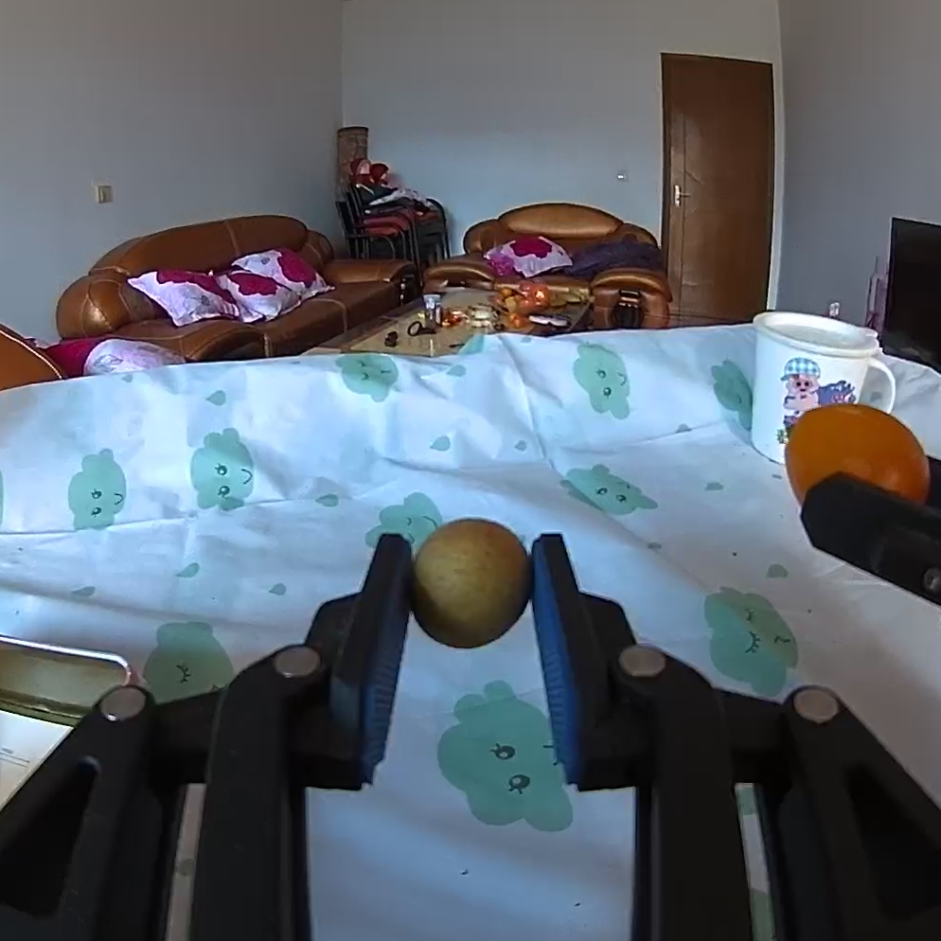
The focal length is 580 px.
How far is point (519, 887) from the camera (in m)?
0.127
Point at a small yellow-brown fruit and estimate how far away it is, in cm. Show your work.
Location: (470, 580)
Opposite edges: (468, 650), (475, 519)
Size in pixels = √((475 − 468)² + (650 − 519)²) = 131 px
Actual size ≈ 2.6 cm
Depth = focal length × actual size / size in pixels = 580 × 2.6 / 131 = 11.5 cm
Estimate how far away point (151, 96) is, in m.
2.492
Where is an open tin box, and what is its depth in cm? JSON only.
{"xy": [14, 670], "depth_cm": 15.7}
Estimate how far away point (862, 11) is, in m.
1.971
